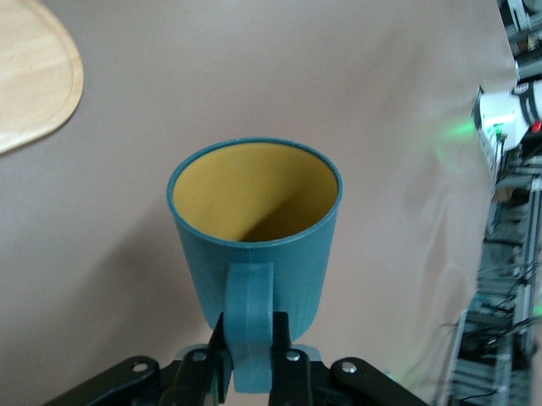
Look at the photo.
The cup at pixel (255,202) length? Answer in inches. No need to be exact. 5 in
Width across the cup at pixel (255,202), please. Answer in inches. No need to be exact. 3 in
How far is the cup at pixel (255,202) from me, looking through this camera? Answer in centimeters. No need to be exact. 20 cm
